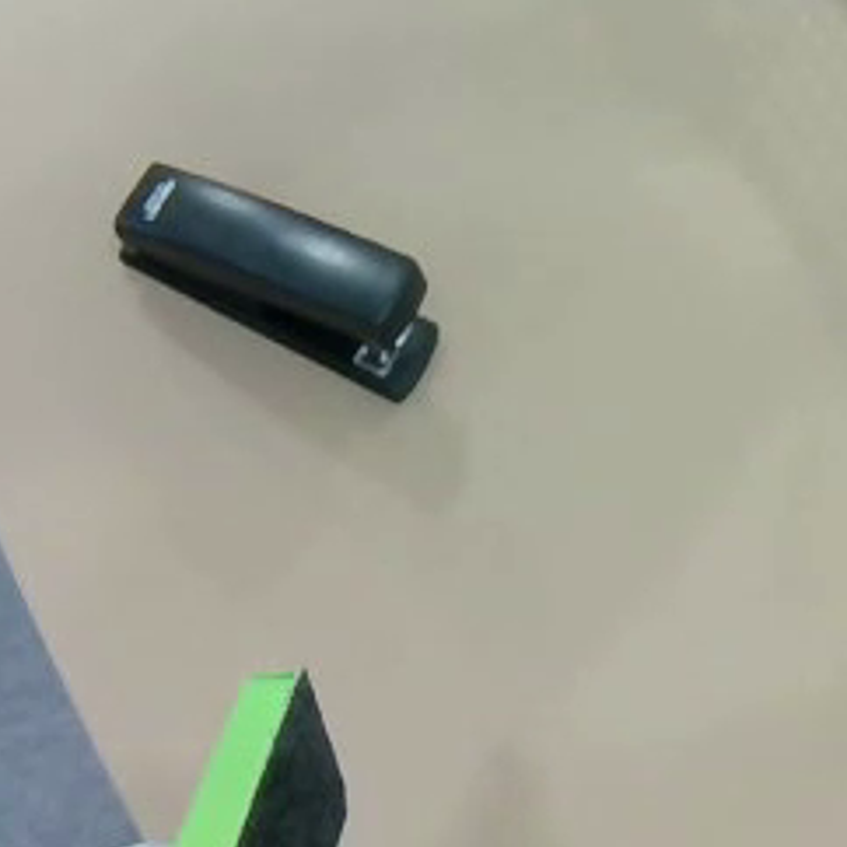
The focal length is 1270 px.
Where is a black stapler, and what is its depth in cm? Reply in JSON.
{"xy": [337, 295], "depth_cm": 40.4}
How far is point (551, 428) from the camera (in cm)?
46.1
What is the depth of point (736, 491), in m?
0.465
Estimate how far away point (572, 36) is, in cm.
52.3
